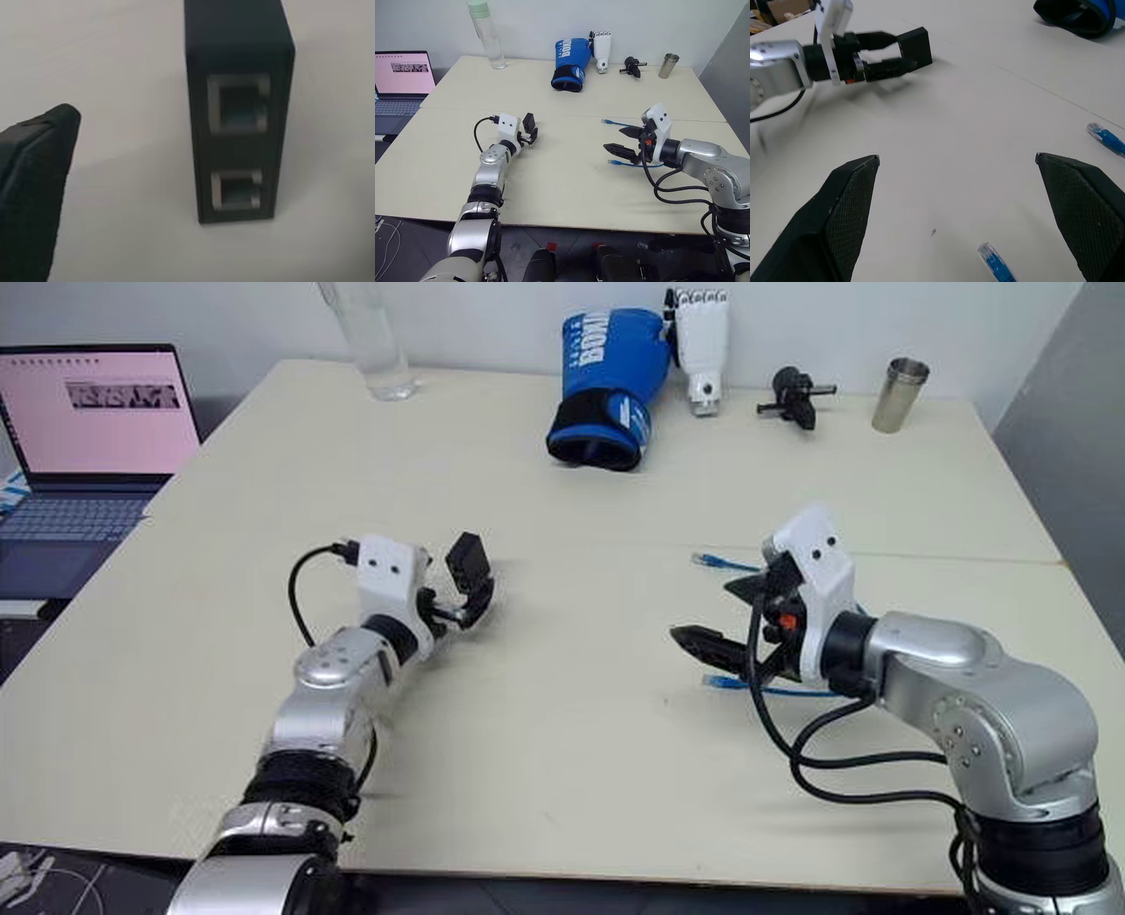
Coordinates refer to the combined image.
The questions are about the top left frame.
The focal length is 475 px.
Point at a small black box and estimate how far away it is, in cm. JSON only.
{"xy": [234, 34], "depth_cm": 8.7}
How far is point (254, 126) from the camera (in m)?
0.094
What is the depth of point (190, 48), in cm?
8.5
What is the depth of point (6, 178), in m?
0.068
